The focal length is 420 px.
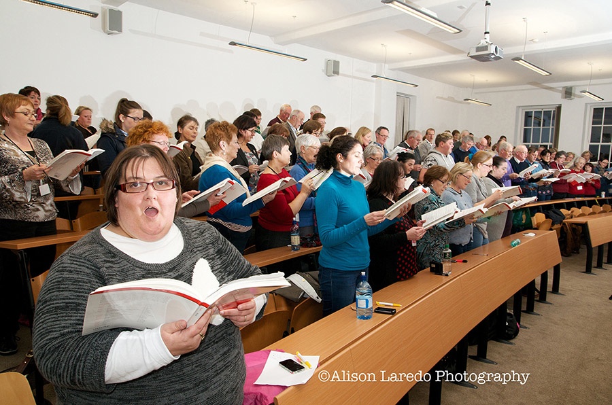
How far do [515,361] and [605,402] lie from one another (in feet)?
2.06

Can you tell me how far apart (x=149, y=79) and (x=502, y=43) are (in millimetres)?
7329

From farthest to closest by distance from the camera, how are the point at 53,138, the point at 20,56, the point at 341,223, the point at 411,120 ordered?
the point at 411,120 → the point at 20,56 → the point at 53,138 → the point at 341,223

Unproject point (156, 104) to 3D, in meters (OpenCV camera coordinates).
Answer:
(-2.55, -1.67, 7.23)

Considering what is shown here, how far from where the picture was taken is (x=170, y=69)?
735 cm

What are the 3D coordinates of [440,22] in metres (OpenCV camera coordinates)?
(1.95, -2.60, 6.09)

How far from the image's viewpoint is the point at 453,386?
9.54 feet

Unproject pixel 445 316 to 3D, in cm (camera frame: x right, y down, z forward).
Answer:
(82, 68, 250)

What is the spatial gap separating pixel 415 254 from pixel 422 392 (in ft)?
2.94

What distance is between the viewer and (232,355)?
128cm

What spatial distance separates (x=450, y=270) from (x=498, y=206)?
1355 millimetres

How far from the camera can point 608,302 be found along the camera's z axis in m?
4.69

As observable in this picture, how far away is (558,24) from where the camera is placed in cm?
785

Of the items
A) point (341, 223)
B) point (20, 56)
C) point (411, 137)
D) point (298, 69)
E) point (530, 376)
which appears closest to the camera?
point (341, 223)

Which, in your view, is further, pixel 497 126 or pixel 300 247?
pixel 497 126

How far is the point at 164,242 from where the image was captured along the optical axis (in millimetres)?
1222

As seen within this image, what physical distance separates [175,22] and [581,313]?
7345 mm

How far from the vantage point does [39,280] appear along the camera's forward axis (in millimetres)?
2150

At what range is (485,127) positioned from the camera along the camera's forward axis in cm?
1502

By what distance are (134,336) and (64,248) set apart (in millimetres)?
2391

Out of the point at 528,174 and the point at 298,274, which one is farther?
the point at 528,174

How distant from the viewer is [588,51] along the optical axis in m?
9.29

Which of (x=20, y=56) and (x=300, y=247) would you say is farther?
(x=20, y=56)
